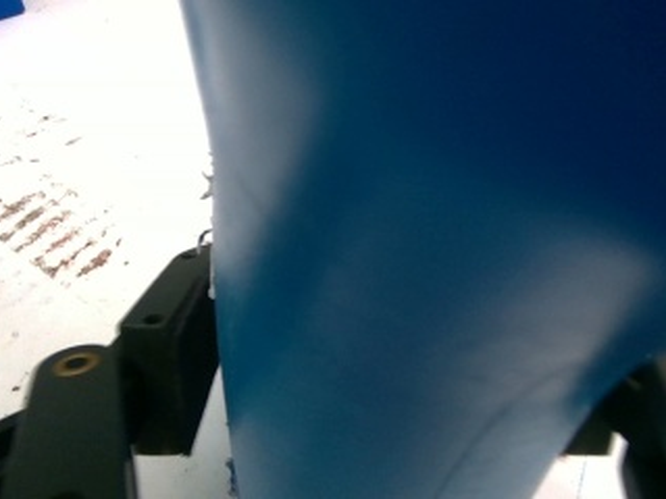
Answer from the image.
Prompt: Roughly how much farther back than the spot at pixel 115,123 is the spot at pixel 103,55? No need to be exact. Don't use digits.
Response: Six centimetres.

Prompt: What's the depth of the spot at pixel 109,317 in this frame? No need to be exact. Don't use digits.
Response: Seventeen centimetres.

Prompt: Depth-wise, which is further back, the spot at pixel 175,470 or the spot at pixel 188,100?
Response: The spot at pixel 188,100.

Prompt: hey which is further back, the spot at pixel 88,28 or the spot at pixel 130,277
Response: The spot at pixel 88,28.

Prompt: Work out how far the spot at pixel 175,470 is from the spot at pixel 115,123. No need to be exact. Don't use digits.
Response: Twenty centimetres.

